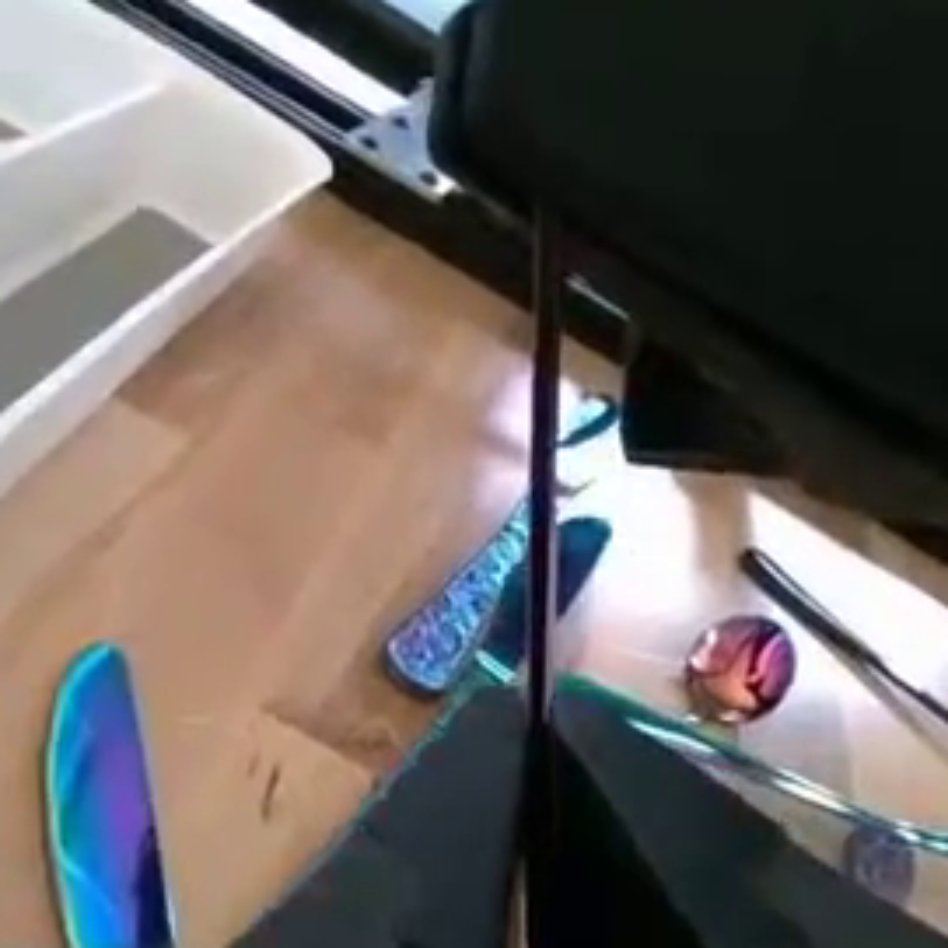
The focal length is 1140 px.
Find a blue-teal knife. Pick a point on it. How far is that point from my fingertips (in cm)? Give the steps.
Where the fingertips would meet: at (502, 741), depth ≈ 11.0 cm
Blue-teal knife: at (99, 820), depth ≈ 21.0 cm
Ahead = object depth - fingertip depth = 21.0 - 11.0 = 10.0 cm
Right of the fingertips ≈ -6.6 cm
Down from the fingertips ≈ 3.2 cm
Distance = √(ahead² + right² + down²) = √(10.0² + (-6.6)² + 3.2²) = 12.4 cm
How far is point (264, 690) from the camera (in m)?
0.26
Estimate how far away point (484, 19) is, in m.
0.08
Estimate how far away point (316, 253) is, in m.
0.45
